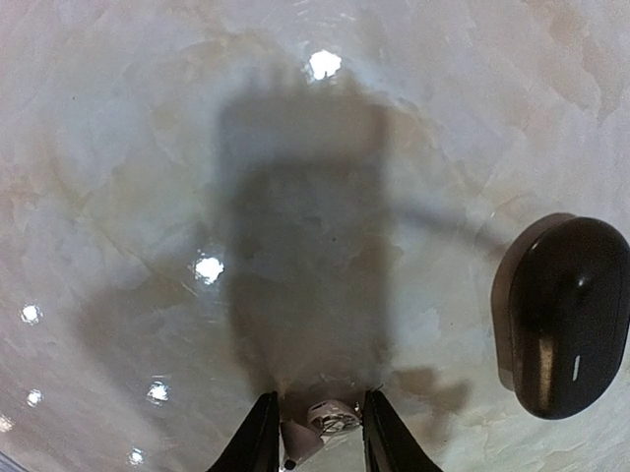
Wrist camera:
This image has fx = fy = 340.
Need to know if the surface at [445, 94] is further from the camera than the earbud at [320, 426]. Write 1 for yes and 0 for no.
0
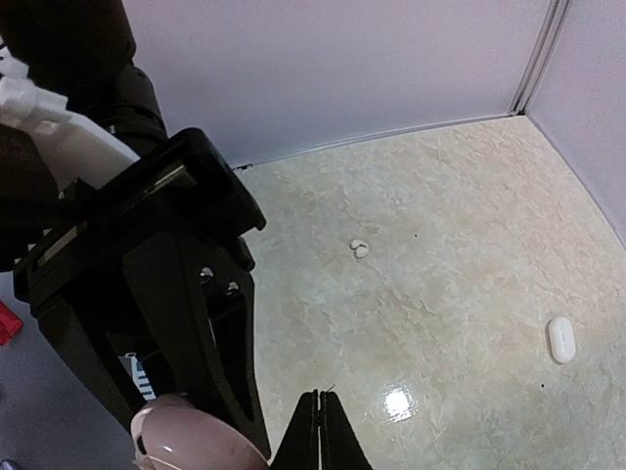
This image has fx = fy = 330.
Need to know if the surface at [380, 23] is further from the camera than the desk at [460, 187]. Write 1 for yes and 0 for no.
0
